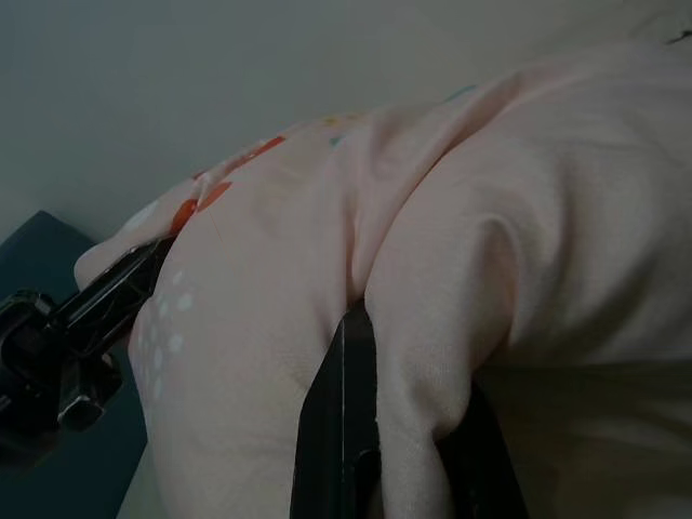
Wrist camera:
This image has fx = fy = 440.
Find the depth of the point at (309,466).
[A] 109 millimeters
[B] 181 millimeters
[C] 65 millimeters
[D] 303 millimeters
C
Find the depth of the point at (553,233).
[A] 37 millimeters
[B] 69 millimeters
B
Find the depth of the point at (669,196).
[A] 45 millimeters
[B] 69 millimeters
B
Find the depth of the point at (662,138).
[A] 77 millimeters
[B] 36 millimeters
A
